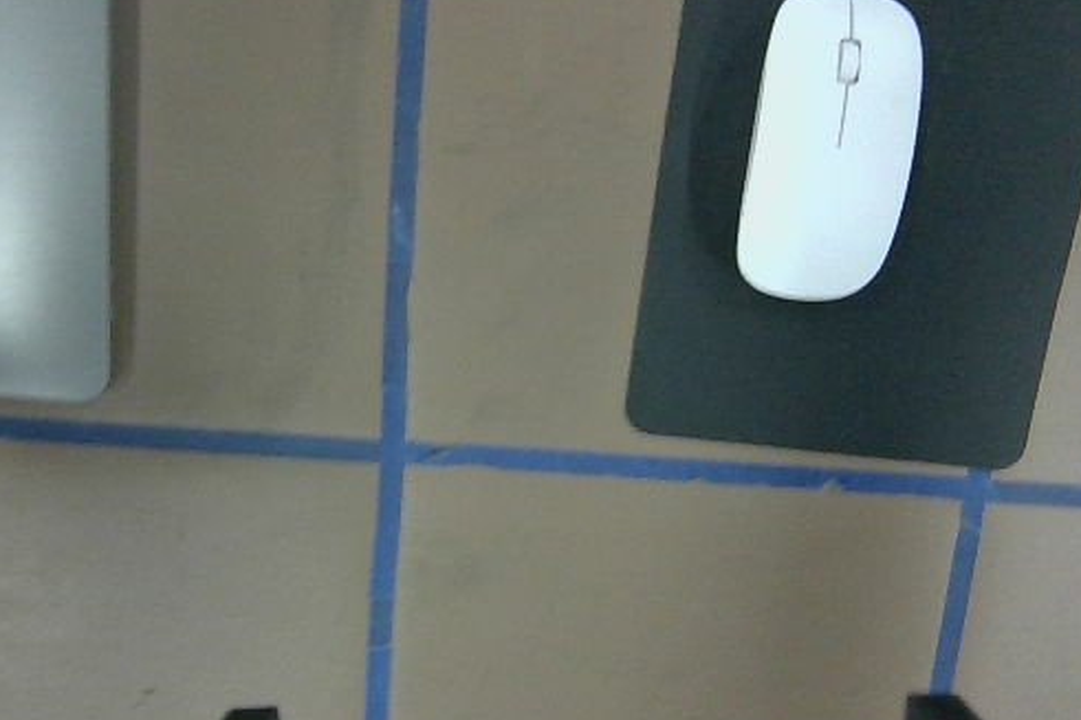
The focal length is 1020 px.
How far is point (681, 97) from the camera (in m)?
0.382
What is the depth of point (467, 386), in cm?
40.0
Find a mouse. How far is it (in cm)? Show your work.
Position in the image: (842, 75)
Endpoints: (754, 132), (913, 158)
Size in pixels = √((913 - 754)² + (158 - 132)²) = 161 px
True size ≈ 5.8 cm
Distance = focal length · true size / size in pixels = 1020 · 5.8 / 161 = 36.7 cm
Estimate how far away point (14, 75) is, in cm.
36.3
